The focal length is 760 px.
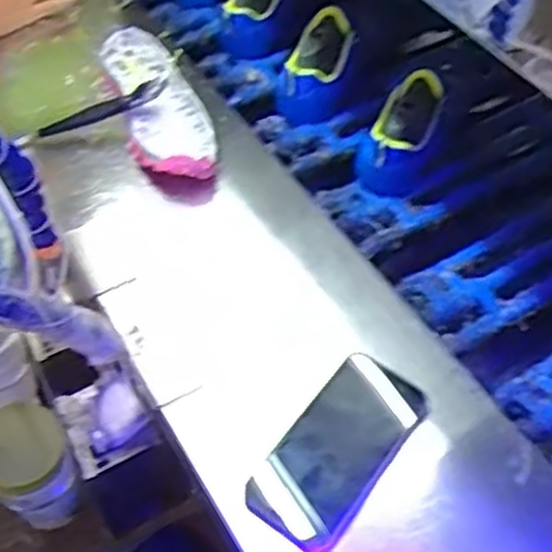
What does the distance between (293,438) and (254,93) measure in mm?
539

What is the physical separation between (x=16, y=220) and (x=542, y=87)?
74.0 cm

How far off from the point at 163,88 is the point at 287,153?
6.43 inches

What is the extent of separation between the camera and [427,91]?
82.8cm

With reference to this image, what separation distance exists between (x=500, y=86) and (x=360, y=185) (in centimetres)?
27.1

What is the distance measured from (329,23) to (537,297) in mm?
411

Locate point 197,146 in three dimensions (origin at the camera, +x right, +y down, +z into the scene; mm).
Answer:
(-86, -142, 826)

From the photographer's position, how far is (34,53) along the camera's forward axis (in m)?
1.018

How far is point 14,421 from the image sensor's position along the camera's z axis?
665mm

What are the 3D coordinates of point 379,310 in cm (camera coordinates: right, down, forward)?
(9.6, 3.2, 70.3)

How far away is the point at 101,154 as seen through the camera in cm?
85.1

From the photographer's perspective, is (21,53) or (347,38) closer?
(347,38)

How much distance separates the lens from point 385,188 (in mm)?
864

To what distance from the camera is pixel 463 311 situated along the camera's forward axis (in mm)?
759

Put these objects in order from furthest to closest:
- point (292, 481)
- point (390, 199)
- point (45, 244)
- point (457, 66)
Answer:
point (457, 66) → point (390, 199) → point (45, 244) → point (292, 481)

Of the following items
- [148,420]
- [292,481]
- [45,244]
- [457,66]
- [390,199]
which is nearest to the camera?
[292,481]

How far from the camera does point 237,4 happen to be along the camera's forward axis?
98.2cm

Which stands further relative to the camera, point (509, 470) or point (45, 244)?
point (45, 244)

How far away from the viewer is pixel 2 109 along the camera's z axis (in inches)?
35.99

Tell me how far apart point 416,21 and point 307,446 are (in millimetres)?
977

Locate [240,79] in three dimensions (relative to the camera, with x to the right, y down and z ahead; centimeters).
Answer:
(-4.8, -26.2, 100.8)

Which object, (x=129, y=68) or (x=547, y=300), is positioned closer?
(x=547, y=300)

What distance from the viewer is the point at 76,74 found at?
948 mm
